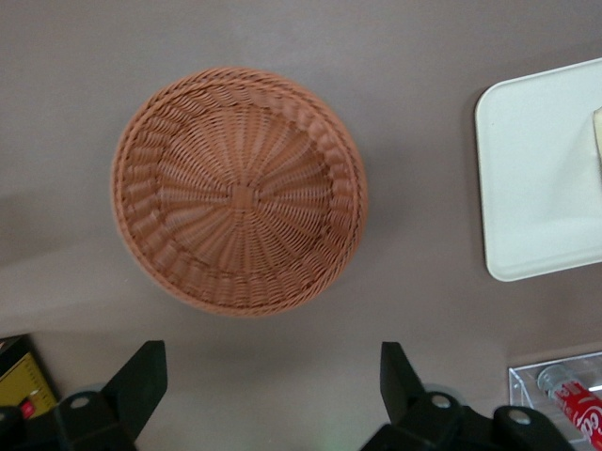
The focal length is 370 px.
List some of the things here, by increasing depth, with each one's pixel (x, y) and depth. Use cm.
brown wicker basket: [239, 192]; 45.6 cm
white rectangular tray: [539, 160]; 46.0 cm
black and yellow box: [24, 383]; 50.4 cm
clear plastic container: [525, 391]; 55.8 cm

